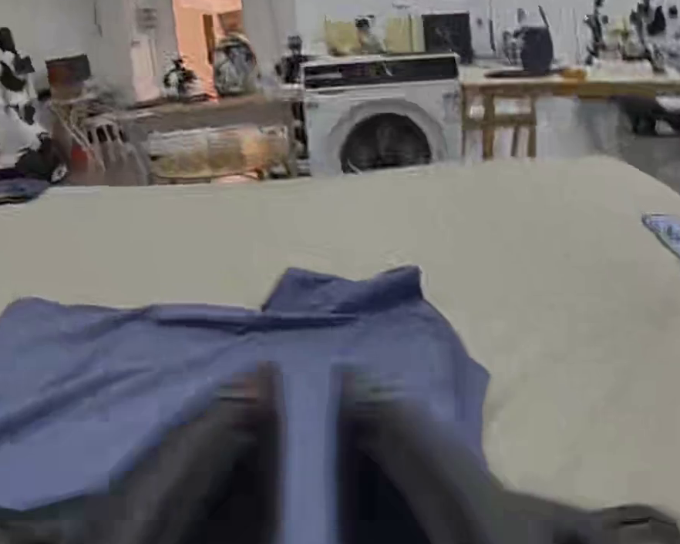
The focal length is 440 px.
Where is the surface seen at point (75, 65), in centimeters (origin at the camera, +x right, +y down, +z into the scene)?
(-355.8, -261.1, 465.6)

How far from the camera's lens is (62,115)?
4067 mm

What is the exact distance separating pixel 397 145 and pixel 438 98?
0.245m

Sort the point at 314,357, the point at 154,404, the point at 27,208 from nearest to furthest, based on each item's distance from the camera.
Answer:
the point at 154,404 < the point at 314,357 < the point at 27,208

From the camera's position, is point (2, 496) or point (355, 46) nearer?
point (2, 496)

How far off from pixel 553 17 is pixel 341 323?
8.519m

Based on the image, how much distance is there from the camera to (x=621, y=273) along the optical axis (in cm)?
58.8

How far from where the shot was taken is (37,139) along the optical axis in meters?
3.311

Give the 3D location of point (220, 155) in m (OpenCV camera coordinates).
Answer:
(-0.609, -0.585, 2.120)

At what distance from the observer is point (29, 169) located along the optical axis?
10.643ft

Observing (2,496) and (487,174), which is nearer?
(2,496)

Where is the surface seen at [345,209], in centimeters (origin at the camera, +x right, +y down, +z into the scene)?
(1.3, -13.4, 93.5)

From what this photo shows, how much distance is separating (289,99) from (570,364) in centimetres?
147.5

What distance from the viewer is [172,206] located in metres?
1.033

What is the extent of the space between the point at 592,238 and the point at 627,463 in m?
0.472

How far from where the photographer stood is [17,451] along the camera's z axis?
1.195ft

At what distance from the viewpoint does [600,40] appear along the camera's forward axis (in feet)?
16.838

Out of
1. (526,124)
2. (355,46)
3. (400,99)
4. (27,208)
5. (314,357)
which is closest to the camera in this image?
(314,357)

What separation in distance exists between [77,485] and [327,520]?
0.233 metres

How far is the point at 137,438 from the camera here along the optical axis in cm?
40.7

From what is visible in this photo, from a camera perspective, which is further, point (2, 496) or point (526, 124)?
point (526, 124)

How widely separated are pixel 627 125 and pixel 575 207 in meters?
3.927

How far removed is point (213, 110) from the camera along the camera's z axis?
164.2cm
